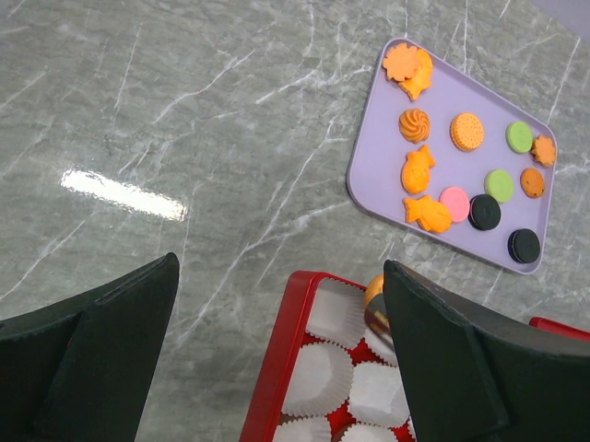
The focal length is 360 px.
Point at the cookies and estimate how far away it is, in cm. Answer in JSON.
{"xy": [417, 173], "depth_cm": 41.3}
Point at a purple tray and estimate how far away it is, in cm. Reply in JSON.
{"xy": [452, 92], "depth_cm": 46.4}
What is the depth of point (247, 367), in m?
0.341
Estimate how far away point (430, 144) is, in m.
0.442
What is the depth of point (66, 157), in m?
0.303
